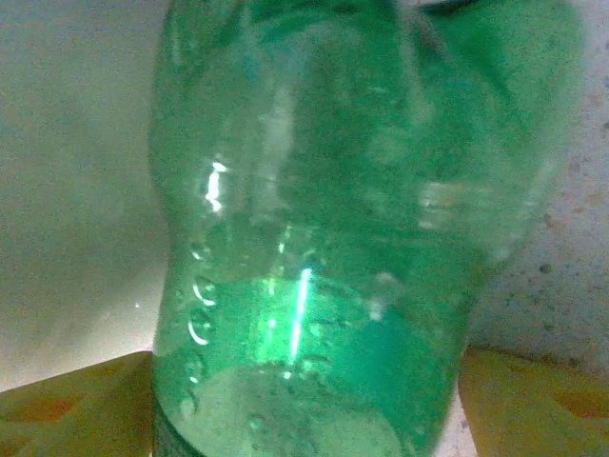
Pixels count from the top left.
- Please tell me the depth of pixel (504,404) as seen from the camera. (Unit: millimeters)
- 75 mm.
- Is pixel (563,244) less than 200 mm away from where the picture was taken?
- Yes.
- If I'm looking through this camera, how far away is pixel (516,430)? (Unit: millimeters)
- 72 mm.
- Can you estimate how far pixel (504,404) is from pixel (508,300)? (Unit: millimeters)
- 23 mm.
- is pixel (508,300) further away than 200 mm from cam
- No.
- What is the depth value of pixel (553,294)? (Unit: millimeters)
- 81 mm.
